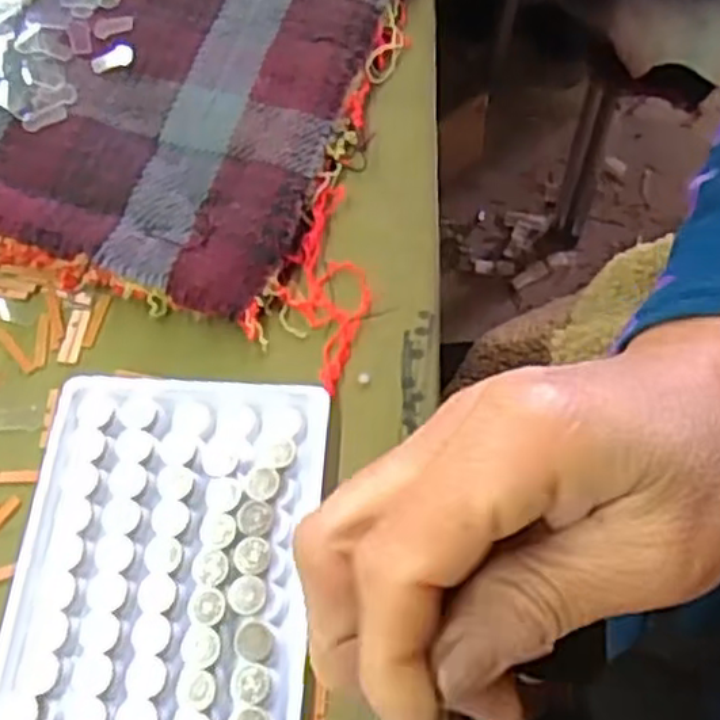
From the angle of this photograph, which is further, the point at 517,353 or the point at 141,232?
the point at 517,353

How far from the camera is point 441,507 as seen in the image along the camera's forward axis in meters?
0.188

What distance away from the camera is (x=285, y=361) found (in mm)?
328

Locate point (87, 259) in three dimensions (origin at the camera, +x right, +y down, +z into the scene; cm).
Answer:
(-10.1, -3.8, 33.0)

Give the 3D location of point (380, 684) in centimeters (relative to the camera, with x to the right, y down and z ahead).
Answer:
(0.4, 6.5, 19.0)

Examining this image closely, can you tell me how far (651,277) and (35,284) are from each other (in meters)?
0.281

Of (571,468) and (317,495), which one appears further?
(317,495)

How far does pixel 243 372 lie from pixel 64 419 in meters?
0.063

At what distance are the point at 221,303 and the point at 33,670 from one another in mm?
128

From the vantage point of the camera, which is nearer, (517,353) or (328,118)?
(328,118)

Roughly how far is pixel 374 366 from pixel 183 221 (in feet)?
0.300

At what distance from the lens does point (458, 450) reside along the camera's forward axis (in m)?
0.192

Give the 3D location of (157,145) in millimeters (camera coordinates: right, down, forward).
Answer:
(-81, -86, 349)

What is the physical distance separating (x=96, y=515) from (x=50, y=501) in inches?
0.63

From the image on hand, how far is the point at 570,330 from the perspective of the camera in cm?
42.5

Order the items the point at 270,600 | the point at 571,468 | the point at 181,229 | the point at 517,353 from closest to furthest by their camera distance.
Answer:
the point at 571,468 < the point at 270,600 < the point at 181,229 < the point at 517,353

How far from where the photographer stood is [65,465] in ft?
0.996

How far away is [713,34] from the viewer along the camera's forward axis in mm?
804

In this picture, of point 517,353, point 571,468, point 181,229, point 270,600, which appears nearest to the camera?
point 571,468

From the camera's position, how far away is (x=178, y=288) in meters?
0.323

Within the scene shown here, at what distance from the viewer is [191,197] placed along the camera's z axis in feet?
1.113

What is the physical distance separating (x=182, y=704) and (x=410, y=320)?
14.4cm

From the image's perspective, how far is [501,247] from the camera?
1211 millimetres
